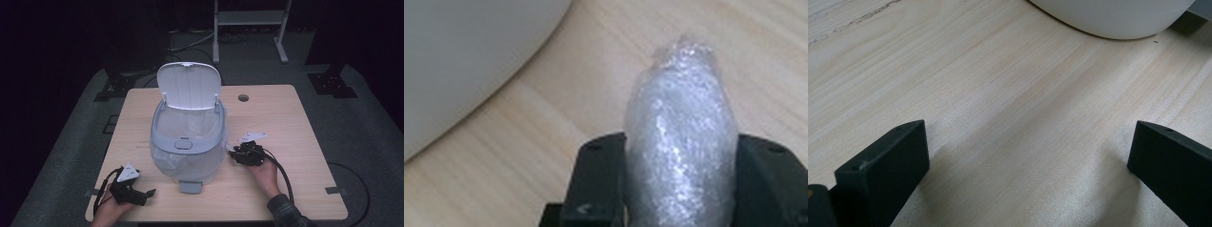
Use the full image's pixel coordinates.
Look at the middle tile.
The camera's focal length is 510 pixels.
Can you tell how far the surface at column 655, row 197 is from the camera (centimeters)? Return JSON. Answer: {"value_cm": 8.4}
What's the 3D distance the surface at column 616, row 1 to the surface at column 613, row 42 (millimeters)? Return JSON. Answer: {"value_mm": 17}
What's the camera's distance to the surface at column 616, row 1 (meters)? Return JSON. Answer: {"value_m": 0.159}
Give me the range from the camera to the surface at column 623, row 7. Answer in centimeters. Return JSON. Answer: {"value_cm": 15.7}
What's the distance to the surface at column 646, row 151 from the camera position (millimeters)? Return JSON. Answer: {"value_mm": 90}
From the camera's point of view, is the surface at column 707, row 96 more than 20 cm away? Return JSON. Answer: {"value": false}
